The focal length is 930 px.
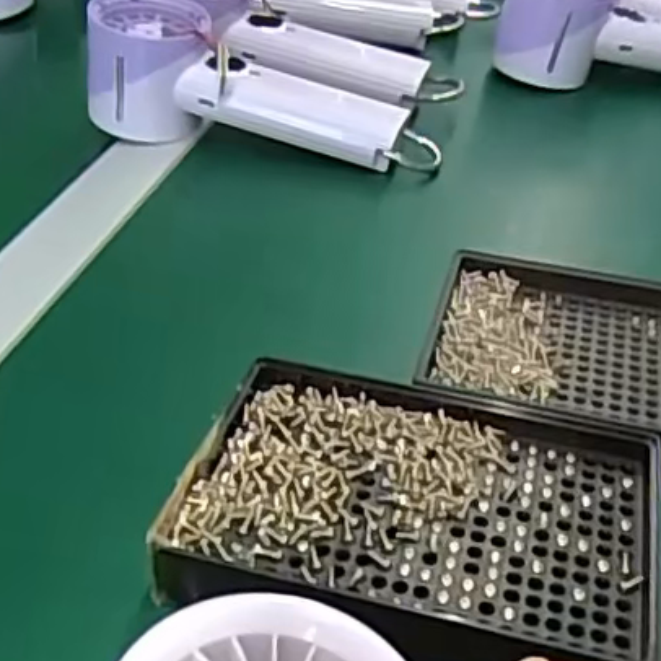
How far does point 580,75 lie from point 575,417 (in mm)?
331

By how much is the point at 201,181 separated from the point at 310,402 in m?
0.186

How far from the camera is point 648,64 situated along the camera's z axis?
567 mm

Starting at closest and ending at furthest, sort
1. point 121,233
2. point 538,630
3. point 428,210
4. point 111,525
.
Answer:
point 538,630
point 111,525
point 121,233
point 428,210

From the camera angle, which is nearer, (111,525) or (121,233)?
(111,525)

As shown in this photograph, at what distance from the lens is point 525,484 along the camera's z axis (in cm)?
29.2

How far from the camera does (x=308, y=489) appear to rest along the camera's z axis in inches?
11.20

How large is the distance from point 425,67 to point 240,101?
0.400ft

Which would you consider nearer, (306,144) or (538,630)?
(538,630)

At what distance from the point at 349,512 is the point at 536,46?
371mm

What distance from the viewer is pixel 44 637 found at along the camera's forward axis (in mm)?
288

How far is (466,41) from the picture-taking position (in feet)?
2.061

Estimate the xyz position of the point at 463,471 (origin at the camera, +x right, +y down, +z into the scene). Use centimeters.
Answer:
(4.2, 4.4, 29.3)

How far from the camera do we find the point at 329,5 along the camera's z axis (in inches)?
23.58

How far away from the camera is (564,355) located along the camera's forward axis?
34.4 centimetres

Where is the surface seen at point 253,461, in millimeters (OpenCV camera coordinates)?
(-24, 41, 292)

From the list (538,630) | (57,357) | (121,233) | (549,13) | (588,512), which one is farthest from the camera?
(549,13)

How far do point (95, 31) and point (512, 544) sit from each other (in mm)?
342

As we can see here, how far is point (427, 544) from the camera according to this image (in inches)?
10.65

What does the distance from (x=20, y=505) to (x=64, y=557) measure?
0.080 ft

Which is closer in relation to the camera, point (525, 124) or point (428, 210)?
point (428, 210)

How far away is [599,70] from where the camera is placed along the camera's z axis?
570 mm

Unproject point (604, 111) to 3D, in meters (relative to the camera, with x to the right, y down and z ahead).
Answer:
(0.166, -0.133, 0.561)
